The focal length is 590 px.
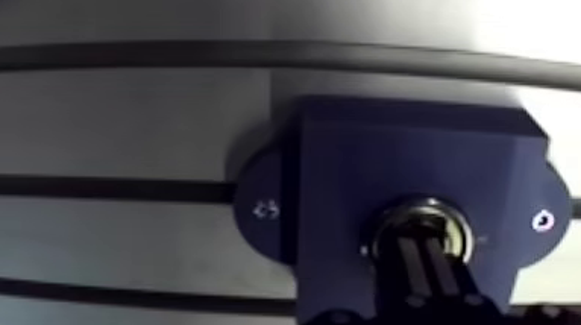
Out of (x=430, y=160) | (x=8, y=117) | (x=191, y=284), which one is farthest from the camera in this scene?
(x=191, y=284)

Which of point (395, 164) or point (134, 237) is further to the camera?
point (134, 237)

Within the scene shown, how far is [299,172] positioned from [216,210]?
0.127 feet

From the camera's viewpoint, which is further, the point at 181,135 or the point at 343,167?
the point at 181,135

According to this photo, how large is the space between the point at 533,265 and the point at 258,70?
11.9 centimetres

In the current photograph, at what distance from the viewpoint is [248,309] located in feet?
0.75

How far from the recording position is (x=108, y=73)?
0.612ft

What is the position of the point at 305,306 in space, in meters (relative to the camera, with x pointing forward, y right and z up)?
(0.188, 0.005, -0.047)

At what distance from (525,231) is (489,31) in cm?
6.5

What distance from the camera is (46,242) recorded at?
217 millimetres

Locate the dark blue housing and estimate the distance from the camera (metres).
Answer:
(342, 172), 0.170 metres

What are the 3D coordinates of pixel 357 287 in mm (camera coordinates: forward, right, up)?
(184, 21, -40)

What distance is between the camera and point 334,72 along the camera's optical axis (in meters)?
0.18

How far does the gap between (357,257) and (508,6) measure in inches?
3.67

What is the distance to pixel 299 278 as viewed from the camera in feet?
0.60

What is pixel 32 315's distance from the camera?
0.770ft

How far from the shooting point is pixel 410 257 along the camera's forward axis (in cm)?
15.8

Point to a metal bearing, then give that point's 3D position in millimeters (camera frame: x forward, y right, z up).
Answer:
(463,230), at (170, 52, -20)

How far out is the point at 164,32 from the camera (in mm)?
179
